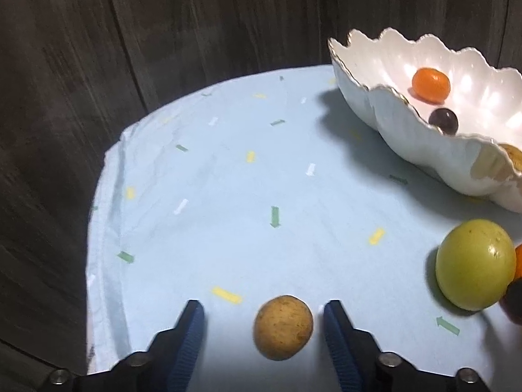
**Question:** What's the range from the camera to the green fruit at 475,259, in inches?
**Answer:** Roughly 4.0 inches.

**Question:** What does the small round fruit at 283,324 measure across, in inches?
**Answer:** 1.1 inches wide.

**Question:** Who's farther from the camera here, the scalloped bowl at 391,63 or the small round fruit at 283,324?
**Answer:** The scalloped bowl.

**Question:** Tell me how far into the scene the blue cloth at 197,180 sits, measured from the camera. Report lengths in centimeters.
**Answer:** It's 19.7 centimeters away.

